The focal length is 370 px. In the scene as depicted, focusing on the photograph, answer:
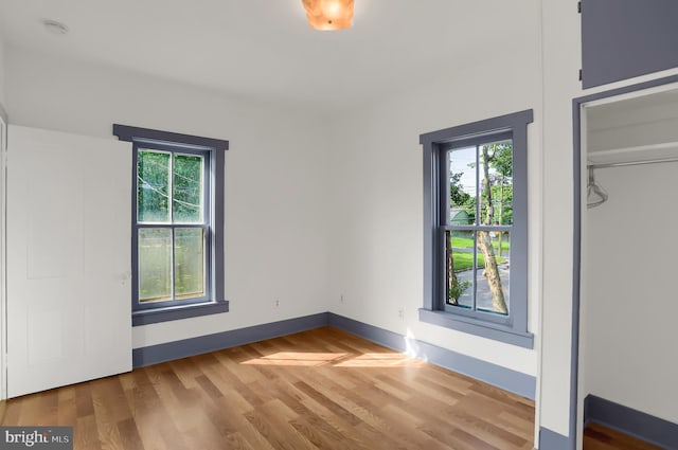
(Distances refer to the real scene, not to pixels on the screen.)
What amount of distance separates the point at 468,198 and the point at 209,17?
274 centimetres

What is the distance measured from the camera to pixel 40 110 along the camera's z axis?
3248 millimetres

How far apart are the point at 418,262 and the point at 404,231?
386 mm

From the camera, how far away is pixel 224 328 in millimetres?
4262

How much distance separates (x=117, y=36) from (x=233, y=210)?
78.7 inches

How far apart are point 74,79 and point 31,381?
8.67ft

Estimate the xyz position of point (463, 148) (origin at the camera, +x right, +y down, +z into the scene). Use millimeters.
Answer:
(1248, -765, 3715)

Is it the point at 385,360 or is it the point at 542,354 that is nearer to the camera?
the point at 542,354

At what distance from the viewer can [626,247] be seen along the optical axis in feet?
8.32

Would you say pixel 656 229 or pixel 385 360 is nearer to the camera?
pixel 656 229

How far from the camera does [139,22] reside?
2.73 m

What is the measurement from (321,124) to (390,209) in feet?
5.55

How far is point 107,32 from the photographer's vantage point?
113 inches

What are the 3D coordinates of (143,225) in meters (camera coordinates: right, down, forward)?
(-2.01, 0.00, 3.81)

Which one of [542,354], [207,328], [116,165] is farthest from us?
[207,328]

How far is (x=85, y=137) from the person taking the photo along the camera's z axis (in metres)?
3.30

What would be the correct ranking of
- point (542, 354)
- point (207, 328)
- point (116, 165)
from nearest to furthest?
point (542, 354) → point (116, 165) → point (207, 328)

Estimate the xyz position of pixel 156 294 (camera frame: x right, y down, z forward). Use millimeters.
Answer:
(-1951, 747, 3957)

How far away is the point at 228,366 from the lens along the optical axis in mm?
3711

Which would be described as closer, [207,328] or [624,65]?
[624,65]

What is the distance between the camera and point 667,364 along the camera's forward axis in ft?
7.84

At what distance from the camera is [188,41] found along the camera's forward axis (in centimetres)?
301

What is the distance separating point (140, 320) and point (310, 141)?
2.96m
